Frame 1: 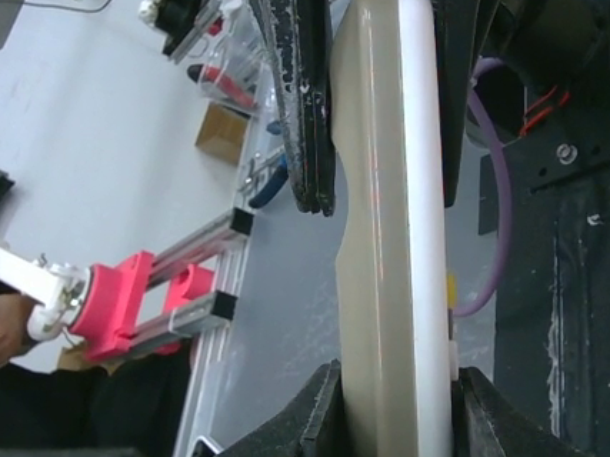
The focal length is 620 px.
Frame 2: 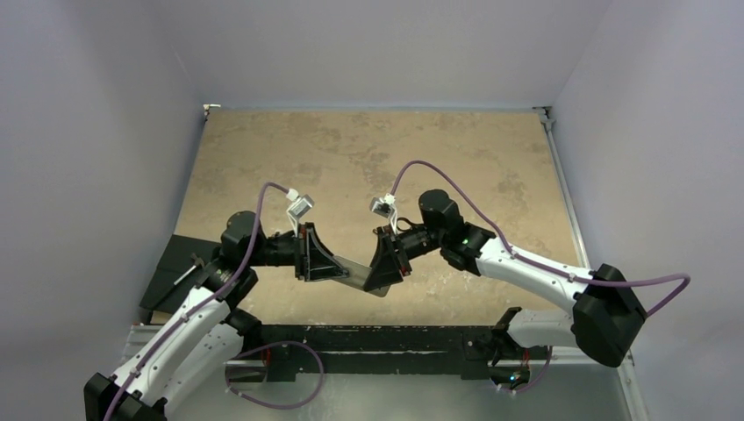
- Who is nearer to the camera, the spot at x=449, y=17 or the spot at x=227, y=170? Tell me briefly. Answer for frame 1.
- The spot at x=449, y=17, it seems.
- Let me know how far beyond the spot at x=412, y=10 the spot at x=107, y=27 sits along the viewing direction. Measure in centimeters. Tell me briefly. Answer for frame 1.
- It's 271 centimetres farther away.
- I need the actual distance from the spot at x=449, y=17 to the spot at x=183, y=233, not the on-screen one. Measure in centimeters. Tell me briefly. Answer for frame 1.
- I get 265 centimetres.
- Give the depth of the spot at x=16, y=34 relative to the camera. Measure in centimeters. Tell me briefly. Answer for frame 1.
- It's 262 centimetres away.
